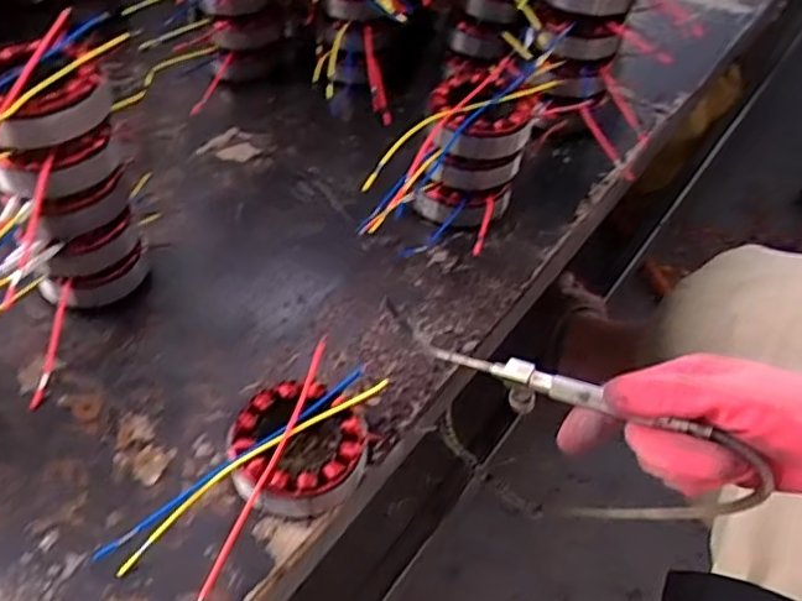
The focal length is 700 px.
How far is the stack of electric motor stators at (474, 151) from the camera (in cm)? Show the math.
Endpoints: (487, 70), (458, 229)
Real size ≈ 14.3 cm
Apparent size = √((487 − 458)² + (229 − 70)²) = 162 px
Depth = focal length × real size ÷ apparent size = 700 × 14.3 ÷ 162 = 61.8 cm
